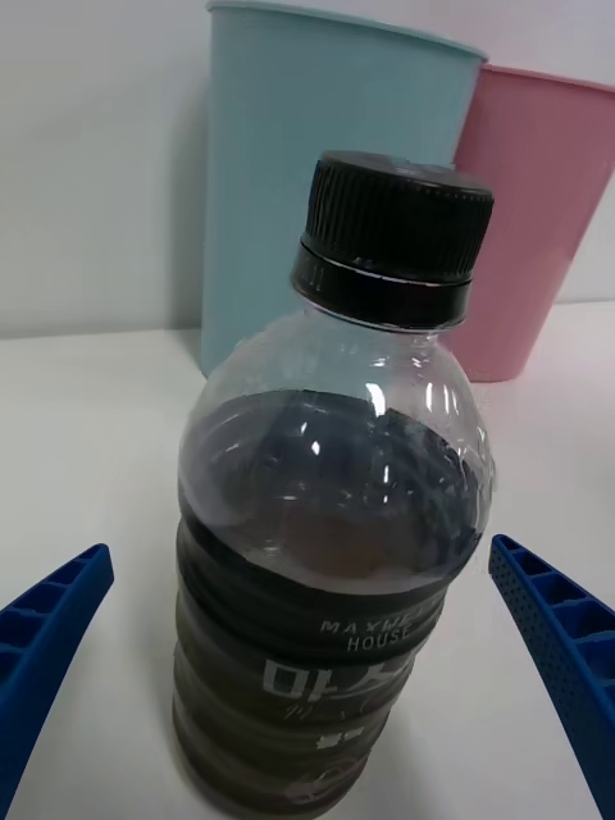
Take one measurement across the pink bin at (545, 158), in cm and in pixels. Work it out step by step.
Actual span: about 22.0 cm
Opposite edges: (491, 381), (550, 76)
Span in the image = sqrt((550 - 491)^2 + (381 - 76)^2) = 311 px
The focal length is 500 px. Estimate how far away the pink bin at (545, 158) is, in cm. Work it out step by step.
Depth = focal length * actual span / span in the image = 500 * 22.0 / 311 = 35.4 cm
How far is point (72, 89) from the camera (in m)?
0.320
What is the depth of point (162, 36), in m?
0.325
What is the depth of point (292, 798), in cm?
14.0
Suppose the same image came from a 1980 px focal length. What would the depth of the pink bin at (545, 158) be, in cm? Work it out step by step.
Depth = focal length * actual span / span in the image = 1980 * 22.0 / 311 = 140.1 cm
